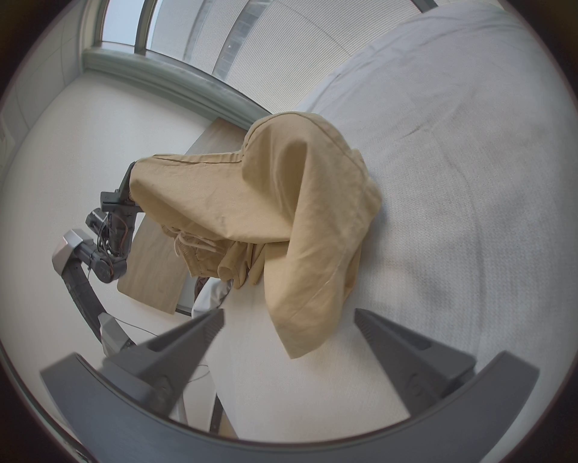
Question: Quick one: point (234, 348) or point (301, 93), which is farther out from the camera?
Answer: Point (301, 93)

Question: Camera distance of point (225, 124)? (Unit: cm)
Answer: Approximately 112.3 centimeters

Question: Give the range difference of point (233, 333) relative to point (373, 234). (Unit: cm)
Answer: Approximately 13.9 centimeters

